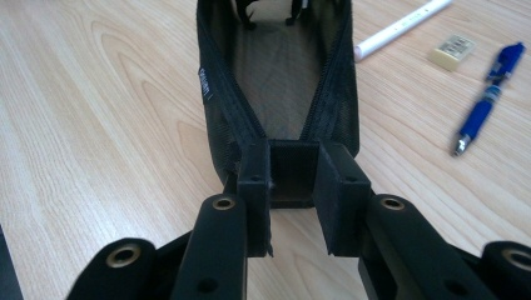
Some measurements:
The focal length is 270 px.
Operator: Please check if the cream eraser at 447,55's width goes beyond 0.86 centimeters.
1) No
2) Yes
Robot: 2
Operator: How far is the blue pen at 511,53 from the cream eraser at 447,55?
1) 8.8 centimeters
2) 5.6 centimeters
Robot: 2
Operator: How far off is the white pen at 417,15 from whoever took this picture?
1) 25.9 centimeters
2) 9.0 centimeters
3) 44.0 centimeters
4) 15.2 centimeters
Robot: 1
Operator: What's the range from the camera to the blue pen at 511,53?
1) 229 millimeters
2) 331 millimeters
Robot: 1
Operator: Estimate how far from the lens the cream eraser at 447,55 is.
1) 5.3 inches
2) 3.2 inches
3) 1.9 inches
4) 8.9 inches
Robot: 4
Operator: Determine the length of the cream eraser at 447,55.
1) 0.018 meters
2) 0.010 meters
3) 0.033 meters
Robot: 3
